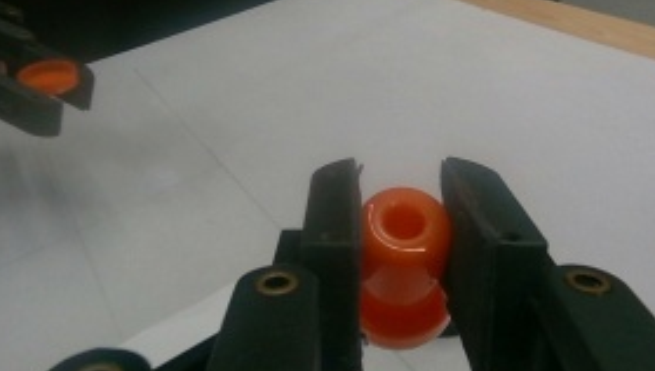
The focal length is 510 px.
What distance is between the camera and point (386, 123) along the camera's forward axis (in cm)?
34.8

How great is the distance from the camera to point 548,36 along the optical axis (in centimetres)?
41.4

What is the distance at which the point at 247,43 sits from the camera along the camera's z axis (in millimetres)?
484

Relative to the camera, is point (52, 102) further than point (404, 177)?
No

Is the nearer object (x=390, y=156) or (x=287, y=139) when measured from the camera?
(x=390, y=156)

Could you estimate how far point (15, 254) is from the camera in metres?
0.299

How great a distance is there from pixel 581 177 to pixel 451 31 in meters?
0.217

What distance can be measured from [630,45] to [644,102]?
12.6 cm

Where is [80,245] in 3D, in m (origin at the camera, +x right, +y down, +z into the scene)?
(-0.139, 0.034, 0.298)

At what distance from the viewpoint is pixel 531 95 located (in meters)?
0.349

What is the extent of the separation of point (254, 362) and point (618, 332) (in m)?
0.042

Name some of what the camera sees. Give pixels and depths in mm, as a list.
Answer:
- small orange plastic bottle (402, 266): 89 mm

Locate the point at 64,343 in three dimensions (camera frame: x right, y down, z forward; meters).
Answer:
(-0.122, 0.074, 0.245)

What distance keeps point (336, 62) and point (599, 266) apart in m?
0.272

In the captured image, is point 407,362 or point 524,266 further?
point 407,362

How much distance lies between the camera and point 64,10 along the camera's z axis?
56.6cm

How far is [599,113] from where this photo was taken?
1.054ft

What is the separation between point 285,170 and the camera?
0.325 m
